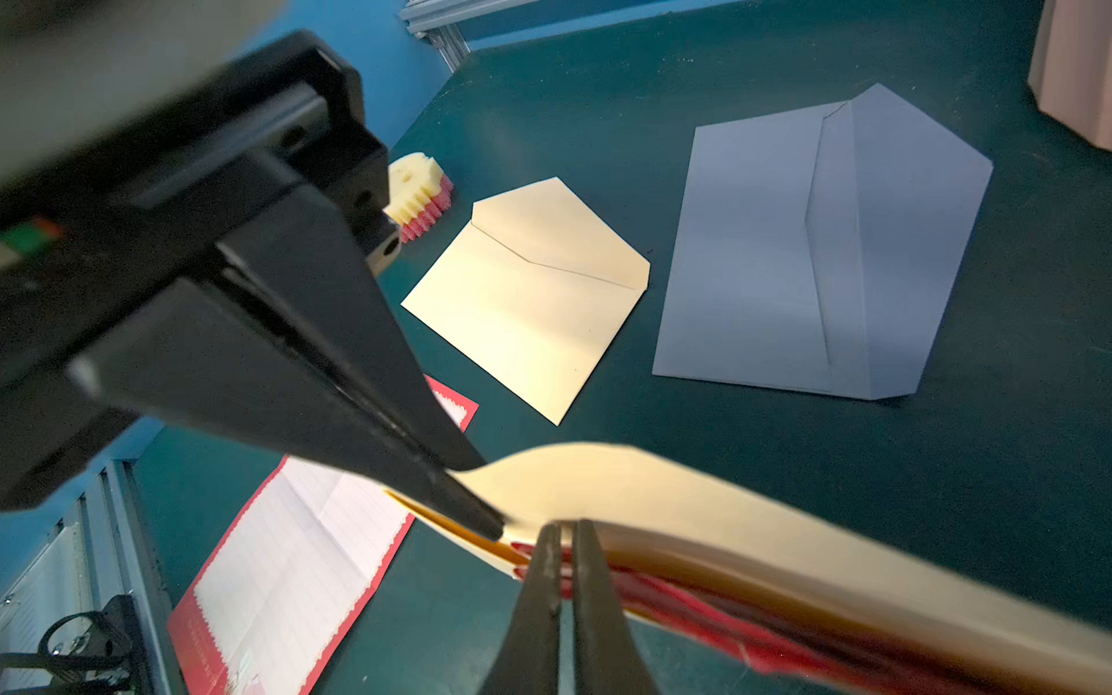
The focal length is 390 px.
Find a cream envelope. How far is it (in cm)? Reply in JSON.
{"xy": [534, 285], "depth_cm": 32.8}
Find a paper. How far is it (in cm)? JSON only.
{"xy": [831, 196], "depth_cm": 25.9}
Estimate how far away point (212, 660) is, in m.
0.272
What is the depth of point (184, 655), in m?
0.283
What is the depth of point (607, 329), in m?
0.277
